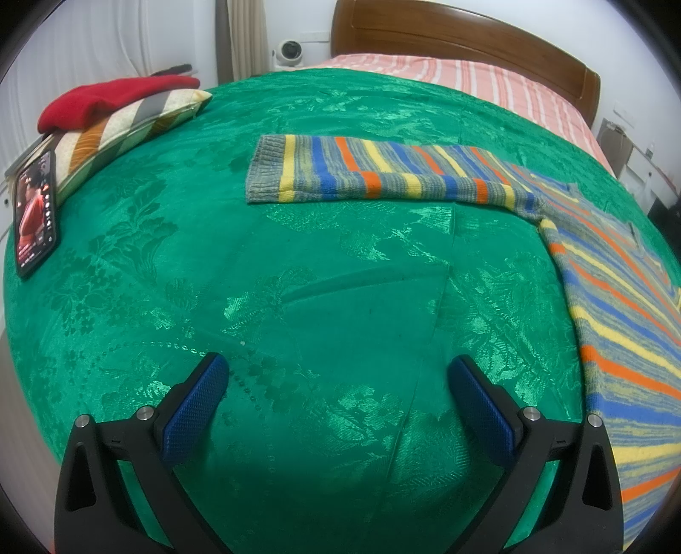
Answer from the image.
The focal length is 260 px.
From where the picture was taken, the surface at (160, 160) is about 20.4 cm away.
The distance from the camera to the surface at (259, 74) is 147.7 cm.
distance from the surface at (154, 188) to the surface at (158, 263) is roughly 9.7 cm
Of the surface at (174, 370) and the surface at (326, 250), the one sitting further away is the surface at (326, 250).
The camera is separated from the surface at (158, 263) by 11.8 cm.
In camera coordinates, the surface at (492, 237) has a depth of 14.7 cm.
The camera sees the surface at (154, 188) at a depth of 16.7 cm.
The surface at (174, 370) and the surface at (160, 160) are 22.7 cm apart.
